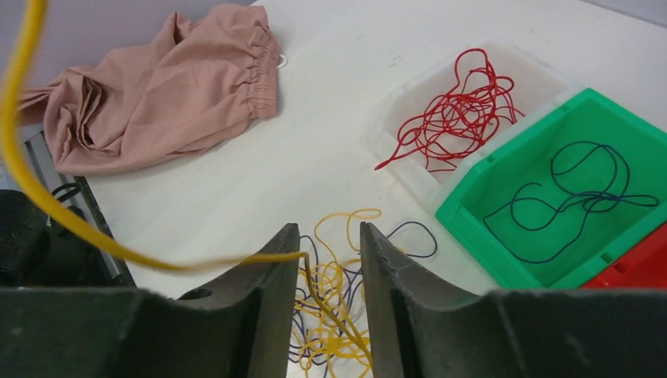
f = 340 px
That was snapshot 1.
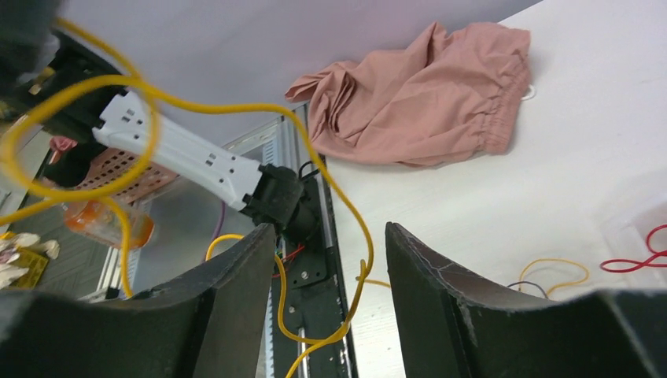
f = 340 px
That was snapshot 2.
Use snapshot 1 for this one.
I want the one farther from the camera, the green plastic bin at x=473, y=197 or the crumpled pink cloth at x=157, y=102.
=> Looks like the crumpled pink cloth.
